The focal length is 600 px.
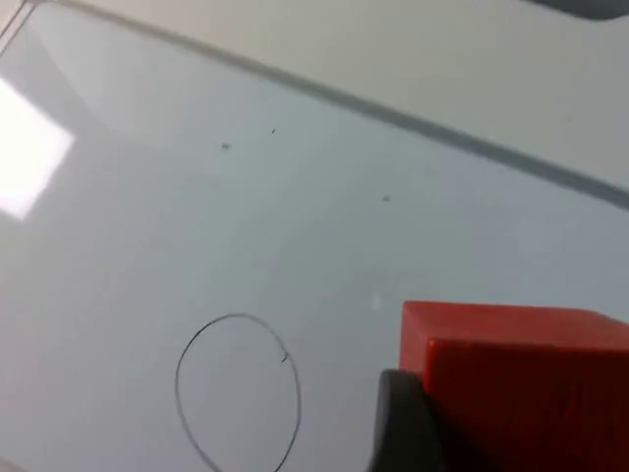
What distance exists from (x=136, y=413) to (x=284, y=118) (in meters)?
0.258

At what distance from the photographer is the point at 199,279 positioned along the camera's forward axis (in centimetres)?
45.5

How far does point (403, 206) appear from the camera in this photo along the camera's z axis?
467 millimetres

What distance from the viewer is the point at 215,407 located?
1.391 ft

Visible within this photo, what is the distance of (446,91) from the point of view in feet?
1.661

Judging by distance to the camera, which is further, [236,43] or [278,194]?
[236,43]

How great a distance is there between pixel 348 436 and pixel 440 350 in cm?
32.9

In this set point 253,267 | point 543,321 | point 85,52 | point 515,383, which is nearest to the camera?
point 515,383

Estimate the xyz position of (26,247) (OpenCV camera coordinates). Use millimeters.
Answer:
(-225, -5, 473)

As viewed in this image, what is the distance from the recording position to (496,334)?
0.109m

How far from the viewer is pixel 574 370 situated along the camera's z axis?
0.329 feet

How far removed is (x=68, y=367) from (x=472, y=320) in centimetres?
38.8

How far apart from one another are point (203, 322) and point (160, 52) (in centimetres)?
24.8

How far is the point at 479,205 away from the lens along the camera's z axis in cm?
46.5

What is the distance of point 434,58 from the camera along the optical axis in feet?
1.702

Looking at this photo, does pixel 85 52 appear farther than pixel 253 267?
Yes

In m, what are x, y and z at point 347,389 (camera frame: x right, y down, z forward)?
(0.024, 0.096, 0.423)
